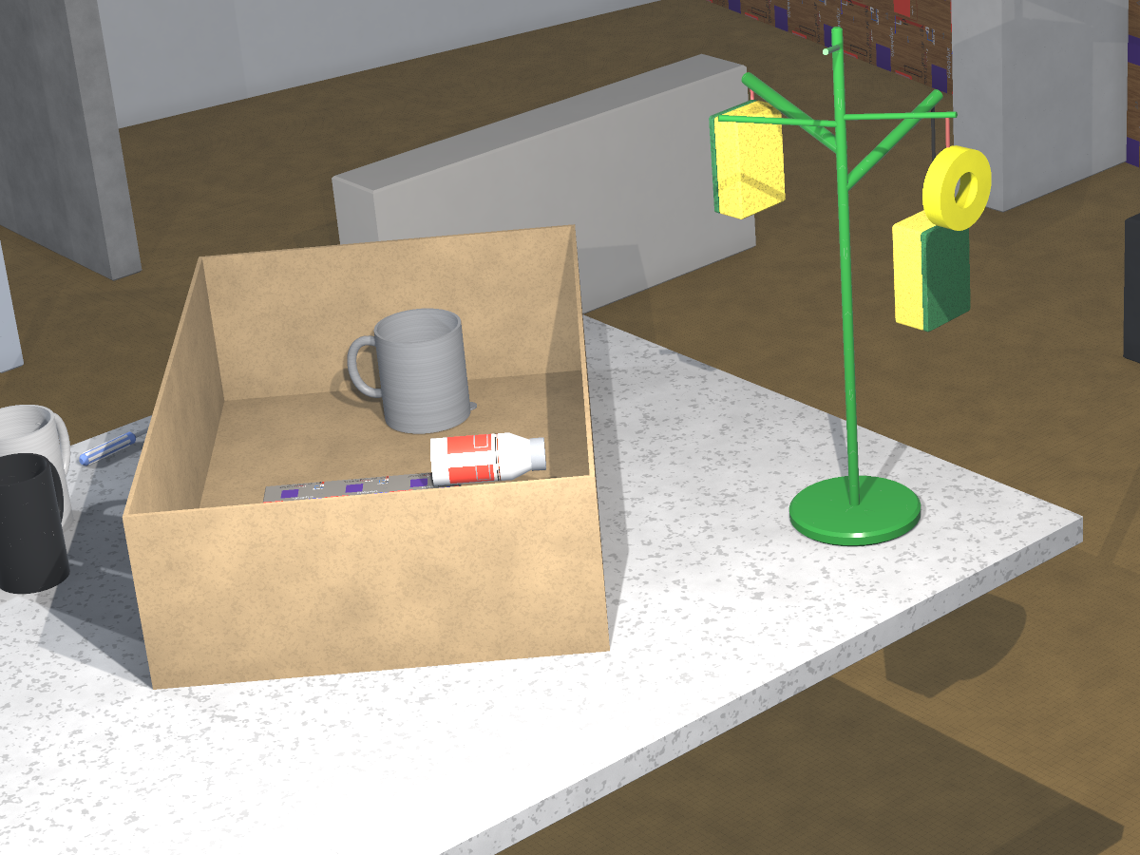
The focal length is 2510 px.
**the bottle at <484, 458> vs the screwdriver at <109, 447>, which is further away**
The screwdriver

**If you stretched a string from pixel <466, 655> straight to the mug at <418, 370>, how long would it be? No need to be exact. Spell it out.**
Forty-seven centimetres

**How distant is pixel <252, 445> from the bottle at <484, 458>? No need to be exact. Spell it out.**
Forty-three centimetres

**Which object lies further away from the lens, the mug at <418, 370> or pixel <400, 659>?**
The mug at <418, 370>

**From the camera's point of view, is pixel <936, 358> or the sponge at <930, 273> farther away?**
Pixel <936, 358>

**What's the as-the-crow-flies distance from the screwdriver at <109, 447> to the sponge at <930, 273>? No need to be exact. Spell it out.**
Eighty-nine centimetres

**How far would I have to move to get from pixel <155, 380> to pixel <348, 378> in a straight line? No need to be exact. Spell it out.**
One hundred seventy-six centimetres

